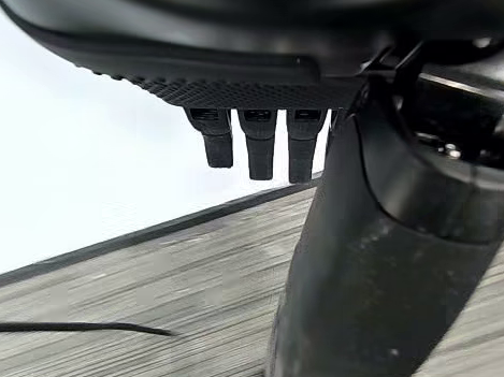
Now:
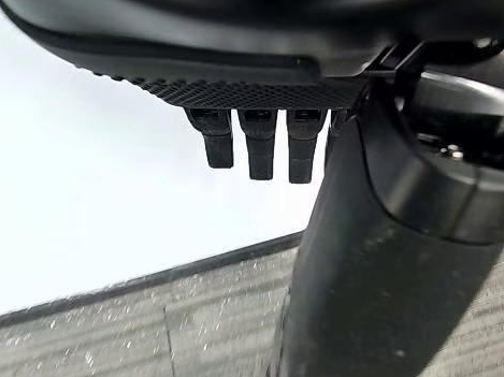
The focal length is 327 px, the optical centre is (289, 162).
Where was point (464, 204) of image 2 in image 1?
on the gripper
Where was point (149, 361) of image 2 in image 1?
hidden
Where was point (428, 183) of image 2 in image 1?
on the gripper
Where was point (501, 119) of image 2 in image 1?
on the gripper
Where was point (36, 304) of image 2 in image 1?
[219, 202]
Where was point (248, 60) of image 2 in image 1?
on the gripper
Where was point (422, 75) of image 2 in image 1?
on the gripper
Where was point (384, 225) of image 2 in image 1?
on the gripper
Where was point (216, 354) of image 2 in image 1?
hidden
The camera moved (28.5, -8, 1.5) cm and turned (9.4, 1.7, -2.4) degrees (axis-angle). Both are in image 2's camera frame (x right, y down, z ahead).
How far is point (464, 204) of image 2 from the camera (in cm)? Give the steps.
Match in image 1: it moves with the camera, so can't triangulate
Estimated depth ≈ 5.2 cm
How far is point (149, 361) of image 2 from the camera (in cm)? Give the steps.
Match in image 1: hidden, so can't triangulate
Estimated depth ≈ 53.2 cm
